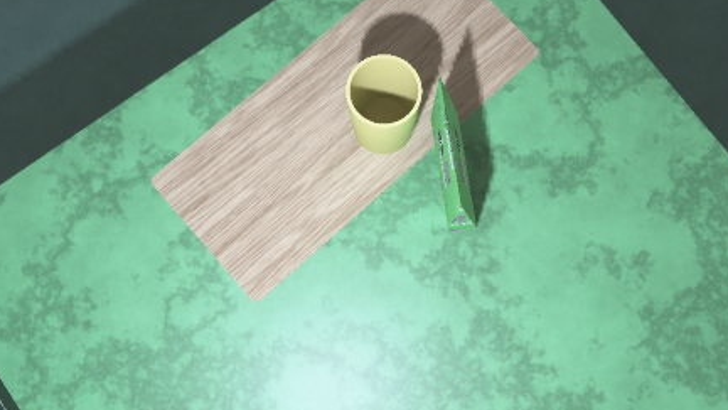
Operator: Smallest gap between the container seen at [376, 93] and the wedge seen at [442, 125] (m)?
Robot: 0.019
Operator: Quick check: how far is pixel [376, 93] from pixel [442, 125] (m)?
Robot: 0.146
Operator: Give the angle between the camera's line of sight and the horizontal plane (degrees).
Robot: 80
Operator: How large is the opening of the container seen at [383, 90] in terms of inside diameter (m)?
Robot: 0.078
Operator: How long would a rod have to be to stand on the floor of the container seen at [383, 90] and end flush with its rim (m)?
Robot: 0.145
